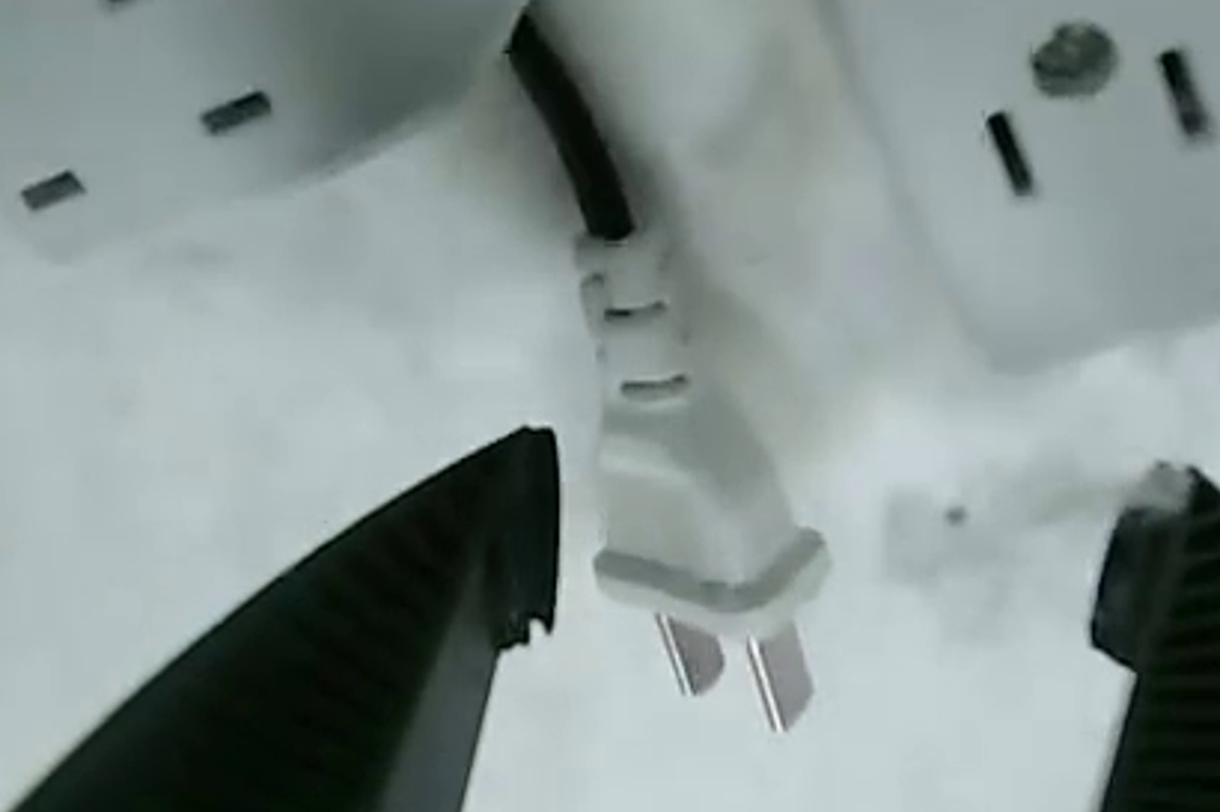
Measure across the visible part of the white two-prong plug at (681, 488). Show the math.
Physical size ≈ 1.9 cm
Opposite edges: (605, 529), (763, 445)
Size in pixels = √((763 - 605)² + (529 - 445)²) = 179 px
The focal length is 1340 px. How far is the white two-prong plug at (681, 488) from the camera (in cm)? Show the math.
Distance = focal length × physical size / size in pixels = 1340 × 1.9 / 179 = 14.2 cm
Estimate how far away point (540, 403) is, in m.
0.14
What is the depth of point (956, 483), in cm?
13.9
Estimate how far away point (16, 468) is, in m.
0.16
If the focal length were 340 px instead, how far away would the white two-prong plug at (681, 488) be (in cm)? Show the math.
Distance = focal length × physical size / size in pixels = 340 × 1.9 / 179 = 3.6 cm
